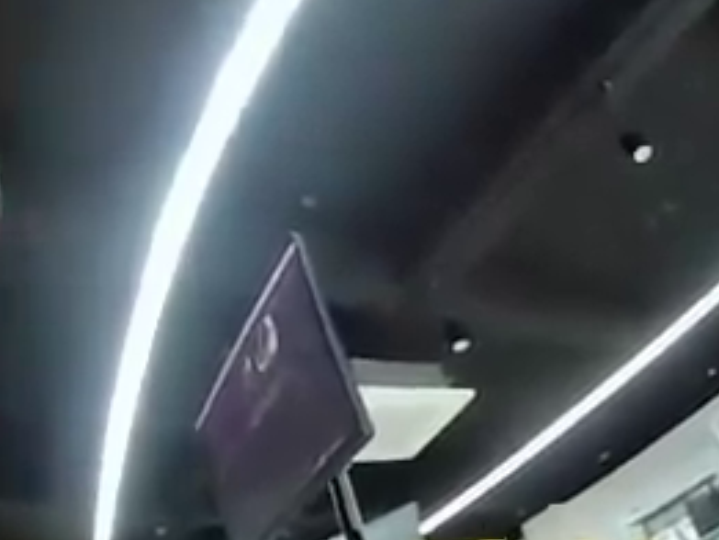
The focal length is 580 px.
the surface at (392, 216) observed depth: 287.0 centimetres
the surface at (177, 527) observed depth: 470.5 centimetres
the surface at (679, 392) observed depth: 466.1 centimetres
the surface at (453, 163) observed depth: 269.3 centimetres
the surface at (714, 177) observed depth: 291.1 centimetres
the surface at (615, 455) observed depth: 528.3 centimetres
